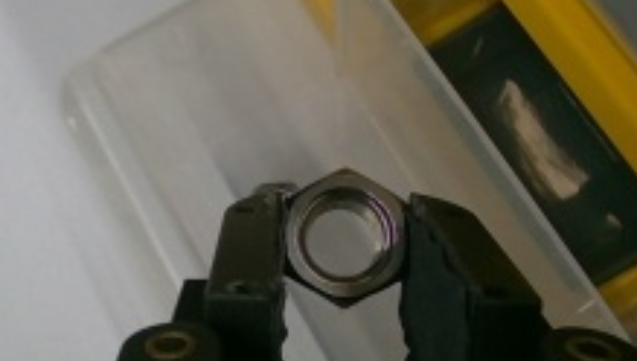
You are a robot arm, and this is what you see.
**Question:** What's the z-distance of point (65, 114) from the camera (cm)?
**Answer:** 25.5

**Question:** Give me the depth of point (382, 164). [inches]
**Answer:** 9.7

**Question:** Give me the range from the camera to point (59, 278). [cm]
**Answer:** 23.6

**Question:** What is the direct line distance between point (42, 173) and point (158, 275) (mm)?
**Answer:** 65

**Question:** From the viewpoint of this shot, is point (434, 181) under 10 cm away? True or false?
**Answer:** False

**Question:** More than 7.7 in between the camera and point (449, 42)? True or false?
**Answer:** True

